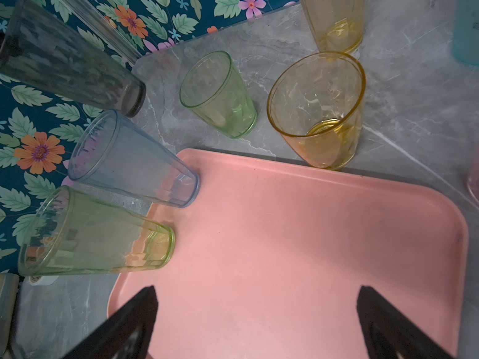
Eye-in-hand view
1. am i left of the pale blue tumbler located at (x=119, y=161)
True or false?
false
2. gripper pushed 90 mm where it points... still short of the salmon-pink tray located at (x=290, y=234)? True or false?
true
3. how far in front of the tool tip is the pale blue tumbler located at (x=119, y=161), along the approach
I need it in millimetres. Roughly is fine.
139 mm
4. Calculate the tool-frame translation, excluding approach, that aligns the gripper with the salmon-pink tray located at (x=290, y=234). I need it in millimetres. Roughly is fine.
42 mm right, then 69 mm down
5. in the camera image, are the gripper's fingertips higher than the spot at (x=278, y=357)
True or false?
true
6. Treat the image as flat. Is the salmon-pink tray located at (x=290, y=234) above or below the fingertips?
above
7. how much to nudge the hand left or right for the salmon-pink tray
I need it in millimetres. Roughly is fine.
42 mm right
